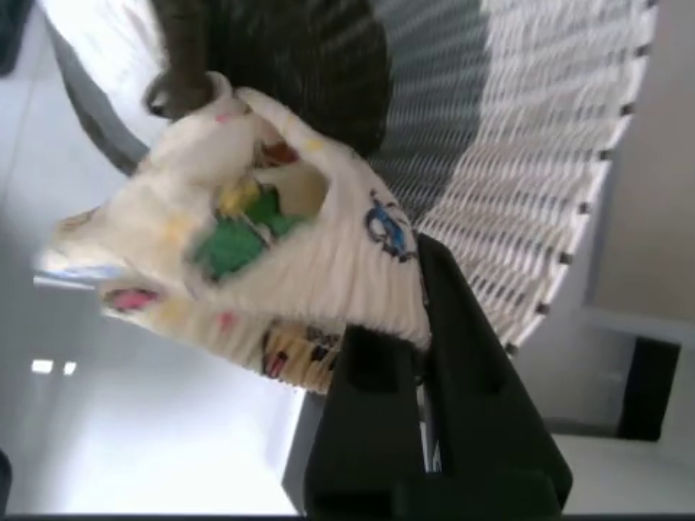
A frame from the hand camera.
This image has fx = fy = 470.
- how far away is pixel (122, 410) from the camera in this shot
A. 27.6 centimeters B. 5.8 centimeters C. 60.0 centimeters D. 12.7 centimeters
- C.
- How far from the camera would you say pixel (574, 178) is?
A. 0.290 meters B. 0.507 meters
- A.
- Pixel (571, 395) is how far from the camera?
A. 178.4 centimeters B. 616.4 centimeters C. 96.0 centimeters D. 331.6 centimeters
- C.
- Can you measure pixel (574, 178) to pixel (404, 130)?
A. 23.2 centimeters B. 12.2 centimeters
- A.
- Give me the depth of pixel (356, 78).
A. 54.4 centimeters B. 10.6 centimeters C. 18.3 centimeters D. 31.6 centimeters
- A.
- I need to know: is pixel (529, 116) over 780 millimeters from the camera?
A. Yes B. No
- B.
